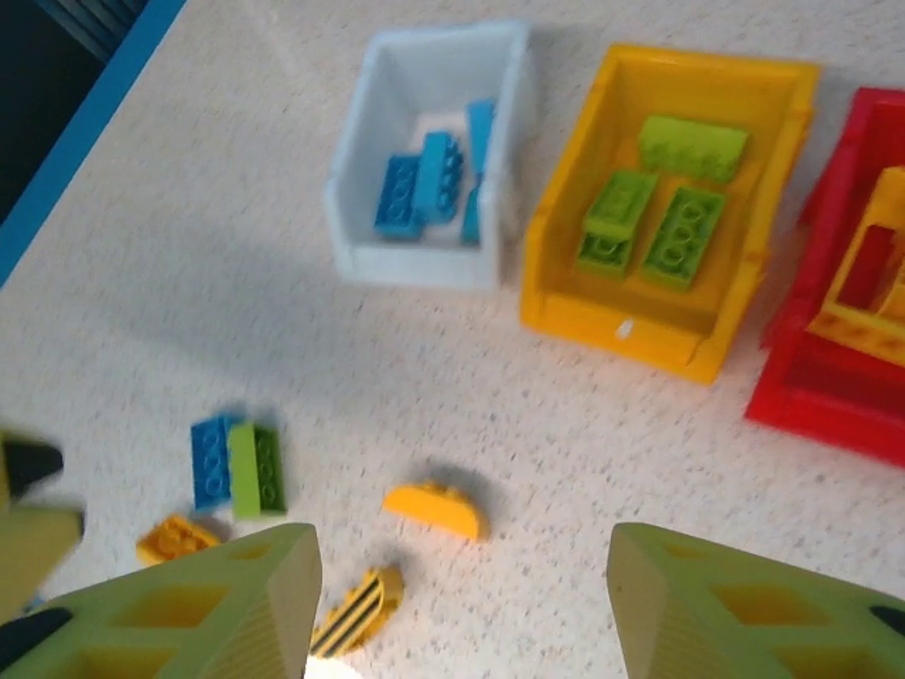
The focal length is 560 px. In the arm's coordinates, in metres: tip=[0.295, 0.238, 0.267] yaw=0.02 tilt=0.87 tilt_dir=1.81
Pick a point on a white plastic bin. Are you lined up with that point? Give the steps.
White plastic bin: at (424, 262)
Where the gripper would land if it went straight down: (577, 562)
Gap right in the image ≈ -0.080 m
Gap up in the image ≈ 0.188 m
Image right, in the arm's axes = (cos(yaw), sin(yaw)) = (cos(0.02), sin(0.02)) = (1.000, 0.020)
Image up, in the arm's axes = (-sin(yaw), cos(yaw)) = (-0.020, 1.000)
Move = gap right × image right + gap up × image up = -0.080 × (1.000, 0.020) + 0.188 × (-0.020, 1.000) = (-0.084, 0.186) m
New position = tip + move = (0.295, 0.238) + (-0.084, 0.186) = (0.211, 0.424) m
Distance to move = √((-0.084)² + 0.186²) = 0.204 m
Lined up (within 0.02 m)? 0.204 ≥ 0.02, so no
